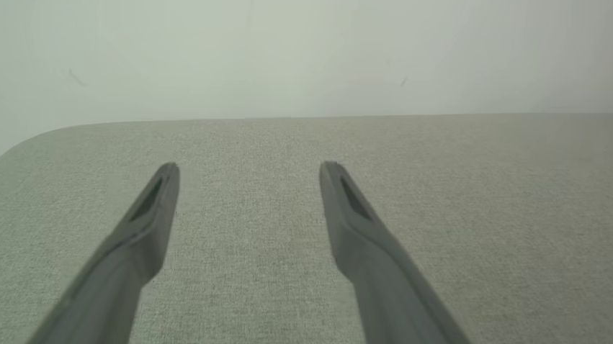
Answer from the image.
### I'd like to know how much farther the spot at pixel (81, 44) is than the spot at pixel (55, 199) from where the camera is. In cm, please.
It's 25.3 cm deeper.

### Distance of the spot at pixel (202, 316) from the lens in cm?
21.4 cm from the camera.

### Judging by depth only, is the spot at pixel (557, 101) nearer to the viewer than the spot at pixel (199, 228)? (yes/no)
no

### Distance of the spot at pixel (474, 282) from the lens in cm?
25.4 cm, roughly.

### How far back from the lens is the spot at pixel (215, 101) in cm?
Looks like 63.4 cm.

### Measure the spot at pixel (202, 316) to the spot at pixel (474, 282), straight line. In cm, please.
About 18.0 cm, straight-line.

